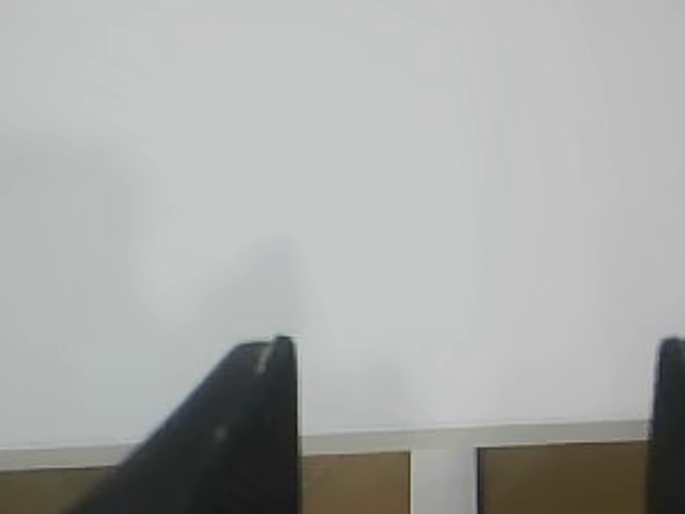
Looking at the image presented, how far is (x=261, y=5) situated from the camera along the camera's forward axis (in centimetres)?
36.9

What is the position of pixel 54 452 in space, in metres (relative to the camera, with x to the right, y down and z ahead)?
(-0.070, 0.047, 0.299)

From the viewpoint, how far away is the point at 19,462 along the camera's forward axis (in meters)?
0.302

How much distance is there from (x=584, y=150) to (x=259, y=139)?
9.6 cm

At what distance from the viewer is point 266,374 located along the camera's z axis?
0.359ft

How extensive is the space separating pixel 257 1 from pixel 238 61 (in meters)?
0.026

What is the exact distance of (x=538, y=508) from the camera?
0.954m

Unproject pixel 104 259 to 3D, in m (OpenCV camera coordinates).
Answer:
(-0.065, 0.000, 0.324)

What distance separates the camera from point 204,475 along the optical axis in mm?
92

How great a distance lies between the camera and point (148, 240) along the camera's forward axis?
326 mm

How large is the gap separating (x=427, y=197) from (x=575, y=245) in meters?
0.044

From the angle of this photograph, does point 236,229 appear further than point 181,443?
Yes

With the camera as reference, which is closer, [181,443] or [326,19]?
[181,443]

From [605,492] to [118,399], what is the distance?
72.4 cm

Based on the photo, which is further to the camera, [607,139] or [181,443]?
[607,139]

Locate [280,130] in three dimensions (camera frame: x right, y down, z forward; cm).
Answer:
(-1.9, -3.8, 34.1)

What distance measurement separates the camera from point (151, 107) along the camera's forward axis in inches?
13.83

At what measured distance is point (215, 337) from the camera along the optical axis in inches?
12.09

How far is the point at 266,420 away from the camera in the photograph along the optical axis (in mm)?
105

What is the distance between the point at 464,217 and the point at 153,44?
0.120 m

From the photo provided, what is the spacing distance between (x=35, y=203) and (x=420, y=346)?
0.121 metres
